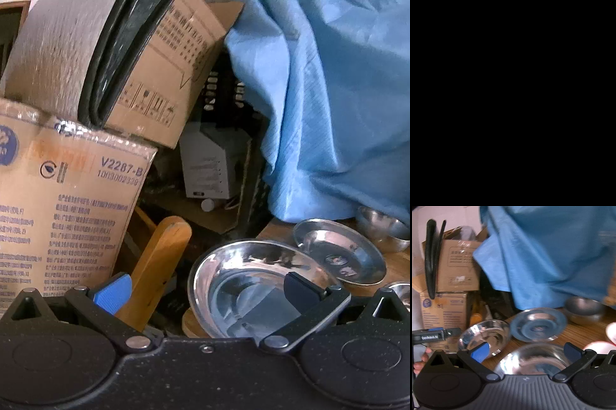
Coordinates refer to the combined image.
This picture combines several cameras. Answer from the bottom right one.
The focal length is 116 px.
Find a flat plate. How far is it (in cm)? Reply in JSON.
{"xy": [539, 325], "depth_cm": 34.2}
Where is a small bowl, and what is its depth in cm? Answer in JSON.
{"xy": [584, 309], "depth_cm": 31.9}
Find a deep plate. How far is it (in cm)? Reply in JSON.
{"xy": [485, 336], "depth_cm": 34.2}
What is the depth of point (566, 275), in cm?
37.8
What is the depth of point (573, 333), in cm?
28.5
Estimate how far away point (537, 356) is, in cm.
21.4
